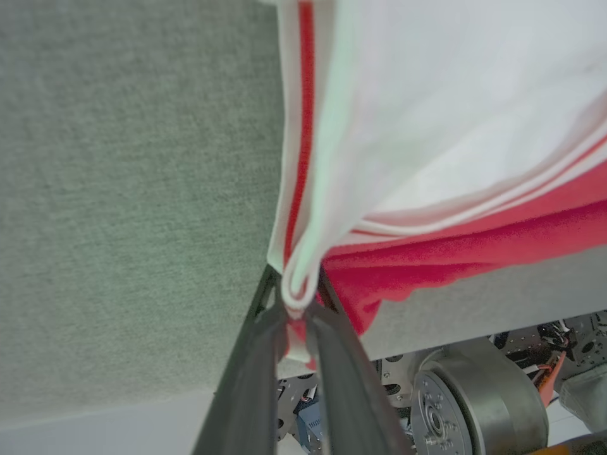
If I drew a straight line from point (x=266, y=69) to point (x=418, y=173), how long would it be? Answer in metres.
about 0.048 m

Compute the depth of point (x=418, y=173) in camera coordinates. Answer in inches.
about 3.3 in

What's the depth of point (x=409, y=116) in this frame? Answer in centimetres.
about 7.3 cm

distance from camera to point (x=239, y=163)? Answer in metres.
about 0.079 m

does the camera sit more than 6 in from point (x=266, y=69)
nope

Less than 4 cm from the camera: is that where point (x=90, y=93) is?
nope

